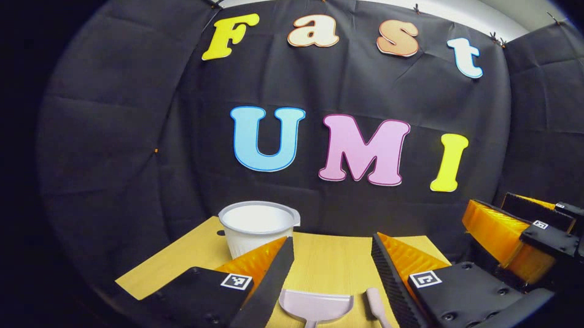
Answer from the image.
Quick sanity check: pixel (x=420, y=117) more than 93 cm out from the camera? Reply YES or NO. NO
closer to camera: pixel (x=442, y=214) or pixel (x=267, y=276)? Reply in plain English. Pixel (x=267, y=276) is closest.
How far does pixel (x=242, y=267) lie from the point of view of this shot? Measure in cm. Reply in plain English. I'd estimate 9 cm.
